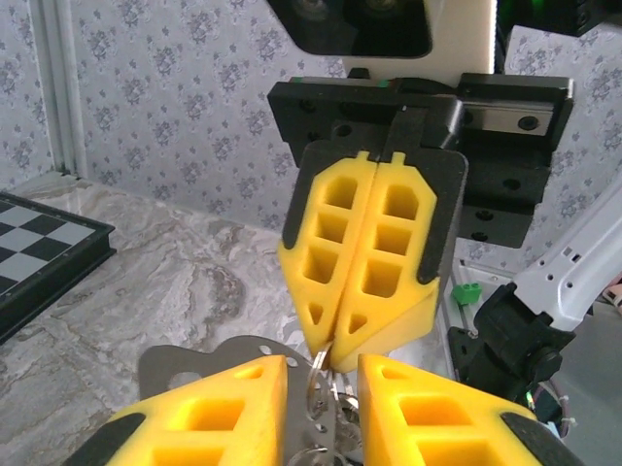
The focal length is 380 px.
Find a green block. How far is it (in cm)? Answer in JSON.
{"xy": [467, 293], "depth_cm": 61.7}
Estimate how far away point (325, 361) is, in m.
0.11
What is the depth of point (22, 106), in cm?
63.9
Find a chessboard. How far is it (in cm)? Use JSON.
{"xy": [51, 247], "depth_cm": 47.3}
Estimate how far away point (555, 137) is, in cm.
12.5
